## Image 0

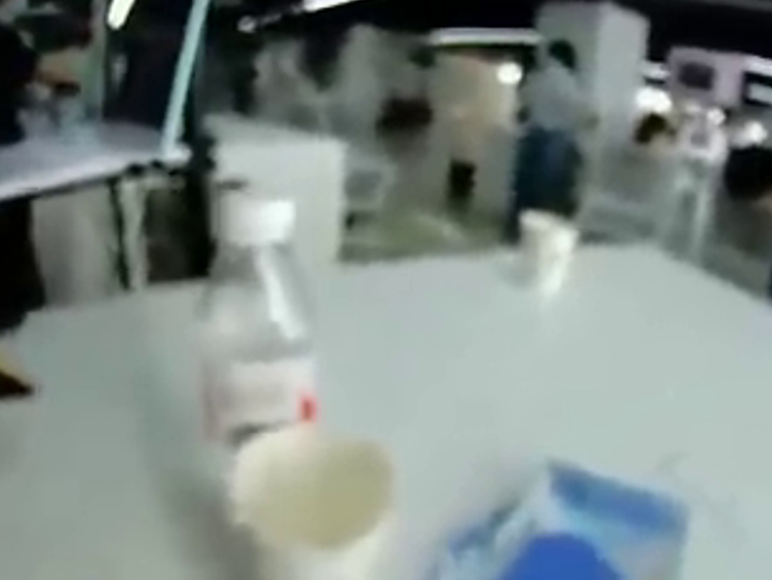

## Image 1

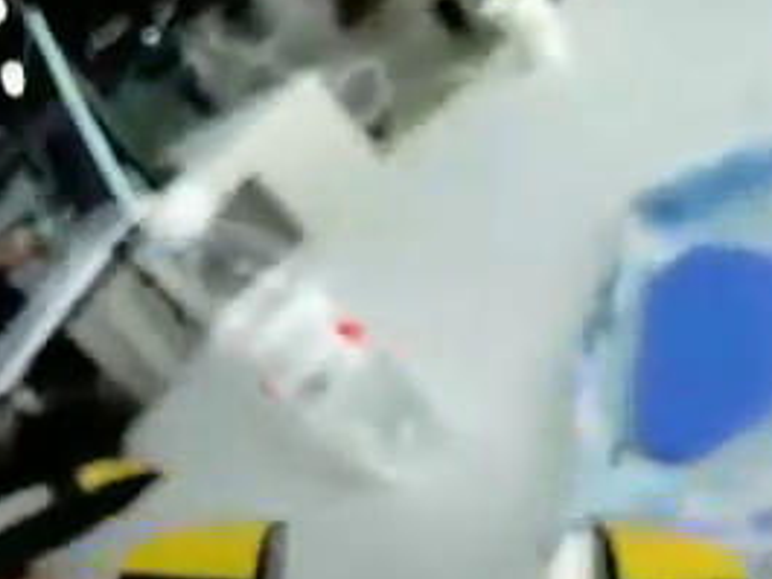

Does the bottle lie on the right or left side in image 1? Left
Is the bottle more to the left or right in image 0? Left
